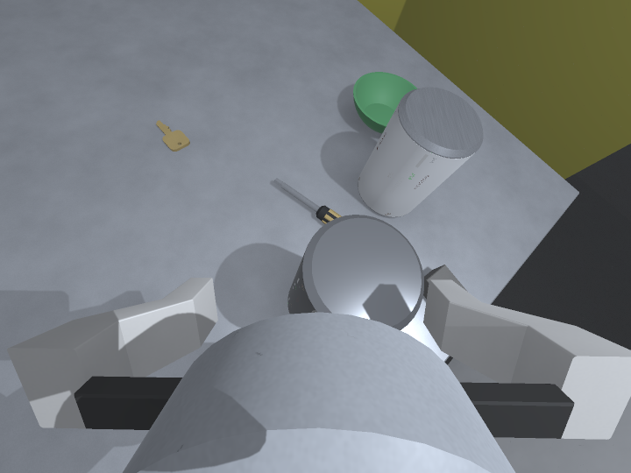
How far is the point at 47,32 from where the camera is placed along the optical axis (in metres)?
0.306

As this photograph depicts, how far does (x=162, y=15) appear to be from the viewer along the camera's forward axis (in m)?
0.351

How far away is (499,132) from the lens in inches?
14.86

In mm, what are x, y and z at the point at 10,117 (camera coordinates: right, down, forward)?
(-311, -121, 257)

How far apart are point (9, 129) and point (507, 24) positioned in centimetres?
73.0

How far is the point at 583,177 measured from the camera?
135.5 centimetres

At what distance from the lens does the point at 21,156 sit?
244mm

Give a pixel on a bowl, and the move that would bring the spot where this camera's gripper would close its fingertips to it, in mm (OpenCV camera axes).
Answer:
[379,97], offset (86, -220, 240)

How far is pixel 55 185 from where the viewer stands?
0.783 feet

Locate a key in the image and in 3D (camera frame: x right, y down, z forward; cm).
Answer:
(173, 137), at (-15.5, -10.8, 27.6)

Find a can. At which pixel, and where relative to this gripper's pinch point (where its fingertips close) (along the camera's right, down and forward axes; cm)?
(359,272), offset (2.0, -1.0, 1.8)

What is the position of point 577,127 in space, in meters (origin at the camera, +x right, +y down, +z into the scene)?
(0.470, -0.196, 0.454)

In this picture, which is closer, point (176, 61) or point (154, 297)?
point (154, 297)

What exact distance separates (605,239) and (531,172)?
1385mm

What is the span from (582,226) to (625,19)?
1.238 m

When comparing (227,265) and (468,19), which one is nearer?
(227,265)

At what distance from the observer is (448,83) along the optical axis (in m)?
0.402

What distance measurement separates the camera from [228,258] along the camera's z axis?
24.0 centimetres

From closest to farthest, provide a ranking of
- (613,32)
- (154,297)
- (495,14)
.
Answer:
(154,297) < (613,32) < (495,14)

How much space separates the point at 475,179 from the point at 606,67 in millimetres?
310
